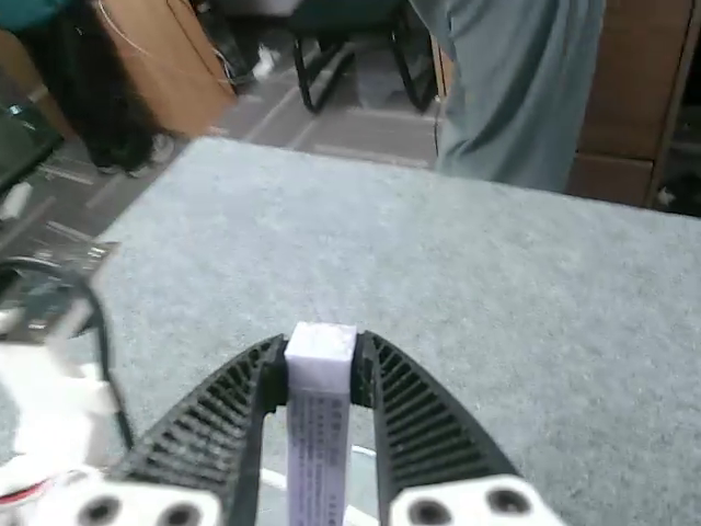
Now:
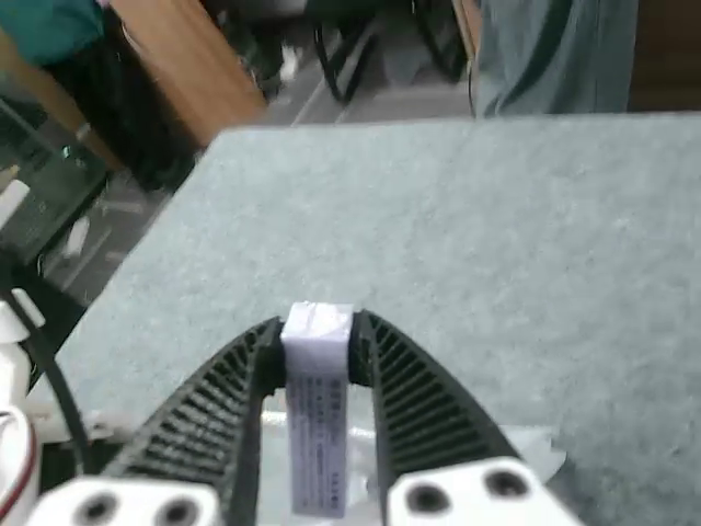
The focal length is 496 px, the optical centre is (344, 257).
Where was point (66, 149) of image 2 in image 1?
[14, 108]
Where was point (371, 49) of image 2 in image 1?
[346, 65]
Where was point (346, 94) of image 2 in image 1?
[318, 105]
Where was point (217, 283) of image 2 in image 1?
[181, 289]
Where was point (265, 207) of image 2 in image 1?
[237, 221]
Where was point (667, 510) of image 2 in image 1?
out of view
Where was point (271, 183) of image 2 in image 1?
[244, 198]
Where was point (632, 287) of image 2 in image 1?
[556, 350]
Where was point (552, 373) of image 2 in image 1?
[482, 417]
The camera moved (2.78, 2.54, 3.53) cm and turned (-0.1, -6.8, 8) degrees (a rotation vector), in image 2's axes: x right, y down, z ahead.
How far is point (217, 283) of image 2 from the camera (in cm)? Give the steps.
In image 1: (181, 289)
Lens distortion: small
Without the rotation = (181, 289) rotated by (0.1, 6.8, -8) degrees = (250, 305)
Parallax in x = 250 - 217 = 33 px
Pixels from centre = 250 - 344 = -94 px
Depth = (focal length * move right - pixels from centre * move ahead) / parallax = (496 * 2.78 - (-94) * 3.53) / 33 = (1378.88 - (-331.82)) / 33 = 1710.7 / 33 = 51.8 cm
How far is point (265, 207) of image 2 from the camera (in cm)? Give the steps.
In image 1: (237, 221)
Lens distortion: small
Without the rotation = (237, 221) rotated by (0.1, 6.8, -8) degrees = (293, 232)
Parallax in x = 293 - 265 = 28 px
Pixels from centre = 293 - 344 = -51 px
Depth = (focal length * move right - pixels from centre * move ahead) / parallax = (496 * 2.78 - (-51) * 3.53) / 28 = (1378.88 - (-180.03)) / 28 = 1558.91 / 28 = 55.7 cm
